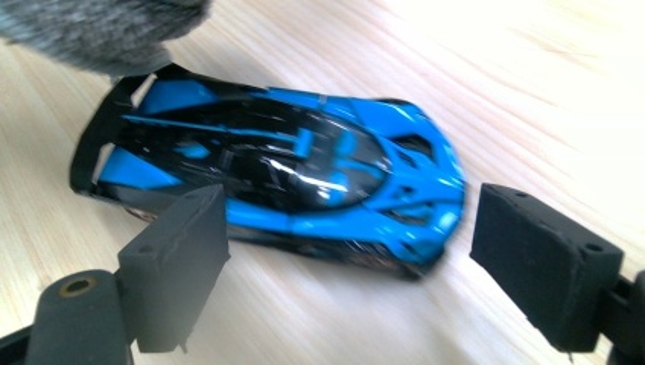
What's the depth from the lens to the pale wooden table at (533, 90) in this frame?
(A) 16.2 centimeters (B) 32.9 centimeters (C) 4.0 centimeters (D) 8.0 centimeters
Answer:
A
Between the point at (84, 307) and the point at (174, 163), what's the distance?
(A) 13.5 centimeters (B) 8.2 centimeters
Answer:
B
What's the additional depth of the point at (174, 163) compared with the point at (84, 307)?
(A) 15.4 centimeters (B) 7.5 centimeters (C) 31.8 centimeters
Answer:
B
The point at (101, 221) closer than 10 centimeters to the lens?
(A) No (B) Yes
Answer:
A
